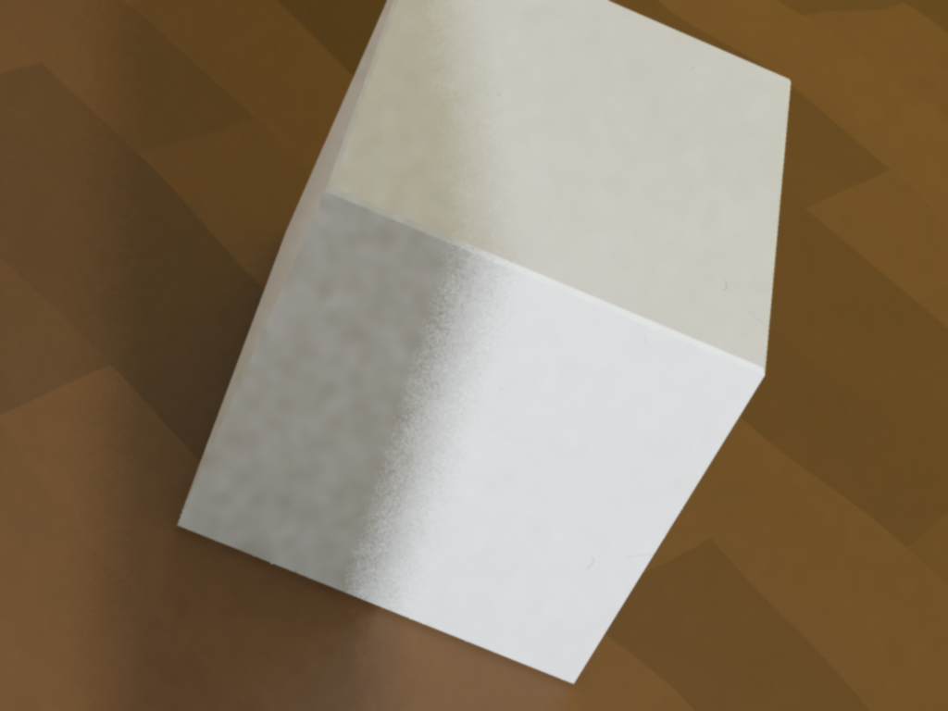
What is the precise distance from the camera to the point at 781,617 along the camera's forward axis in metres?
0.54

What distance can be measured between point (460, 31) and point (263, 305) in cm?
7.1

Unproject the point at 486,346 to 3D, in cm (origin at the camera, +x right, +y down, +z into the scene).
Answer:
(0.2, -0.2, 44.9)

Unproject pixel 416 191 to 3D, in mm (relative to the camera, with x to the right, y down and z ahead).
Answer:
(-10, -29, 443)

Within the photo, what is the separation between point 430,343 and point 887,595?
15.4 cm

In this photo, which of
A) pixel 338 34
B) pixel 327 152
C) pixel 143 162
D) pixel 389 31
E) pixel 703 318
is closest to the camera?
pixel 703 318

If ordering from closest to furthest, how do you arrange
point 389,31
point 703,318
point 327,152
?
point 703,318, point 389,31, point 327,152

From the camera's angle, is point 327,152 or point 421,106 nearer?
point 421,106

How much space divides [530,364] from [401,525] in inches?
1.87

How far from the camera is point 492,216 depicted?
446 millimetres

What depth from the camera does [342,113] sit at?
1.698 ft

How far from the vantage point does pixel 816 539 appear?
0.56 meters

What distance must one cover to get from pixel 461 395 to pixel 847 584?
13.5cm

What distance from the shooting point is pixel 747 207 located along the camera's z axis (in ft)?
1.58

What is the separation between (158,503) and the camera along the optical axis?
1.604 feet

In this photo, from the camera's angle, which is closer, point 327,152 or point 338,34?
point 327,152

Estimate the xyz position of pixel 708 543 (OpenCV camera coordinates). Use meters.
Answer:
(0.051, 0.041, 0.544)

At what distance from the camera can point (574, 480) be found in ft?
1.52

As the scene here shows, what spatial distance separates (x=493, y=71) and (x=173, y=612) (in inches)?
4.71

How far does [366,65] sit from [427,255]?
2.66 inches

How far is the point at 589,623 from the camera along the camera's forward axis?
485 mm

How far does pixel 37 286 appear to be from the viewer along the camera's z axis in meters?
0.52
